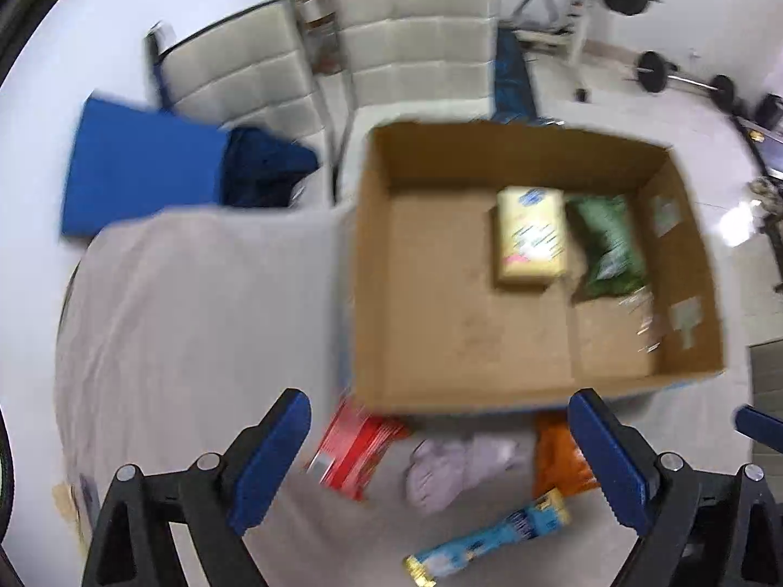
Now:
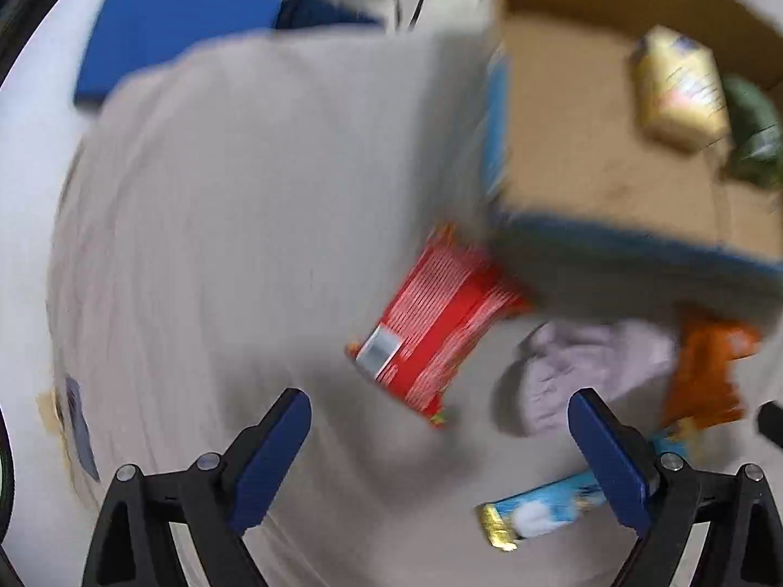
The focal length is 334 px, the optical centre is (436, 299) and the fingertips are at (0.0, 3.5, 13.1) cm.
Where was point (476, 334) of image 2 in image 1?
[378, 452]
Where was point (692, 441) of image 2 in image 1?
[557, 507]
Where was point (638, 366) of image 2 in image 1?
[485, 466]
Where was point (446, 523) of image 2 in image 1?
[382, 570]
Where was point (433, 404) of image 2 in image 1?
[357, 495]
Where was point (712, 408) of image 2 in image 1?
[570, 483]
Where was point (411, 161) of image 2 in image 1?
[328, 331]
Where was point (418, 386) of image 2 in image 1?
[346, 485]
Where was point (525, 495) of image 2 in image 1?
[433, 549]
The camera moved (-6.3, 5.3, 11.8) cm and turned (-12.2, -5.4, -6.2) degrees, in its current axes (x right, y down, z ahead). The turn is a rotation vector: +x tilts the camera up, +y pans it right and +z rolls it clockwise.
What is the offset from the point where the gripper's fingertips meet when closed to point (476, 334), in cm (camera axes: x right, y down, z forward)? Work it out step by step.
Match in image 1: (378, 452)
Lens distortion: too large to triangulate
Depth by eye ≈ 20.5 cm
Right of the camera = (x - centre x) * depth / focal length = (476 - 436) * 20.5 / 334 = 2.5 cm
Down from the camera = (y - centre y) * depth / focal length = (334 - 299) * 20.5 / 334 = 2.1 cm
From the fingertips = (right, down, depth) - fingertips = (2.5, 2.1, 20.5) - (0.0, 3.5, 13.1) = (2.5, -1.4, 7.4) cm
If I closed now, would that point be between the fingertips? no
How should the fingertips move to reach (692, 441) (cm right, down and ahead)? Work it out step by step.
Match in image 1: (557, 507)
Lens distortion: too large to triangulate
Depth by eye ≈ 18.0 cm
Right of the camera ≈ 19.4 cm
Down from the camera ≈ 10.8 cm
From the fingertips = (right, down, depth) - fingertips = (19.4, 10.8, 18.0) - (0.0, 3.5, 13.1) = (19.4, 7.3, 4.9) cm
If I closed now, would that point be between the fingertips? no
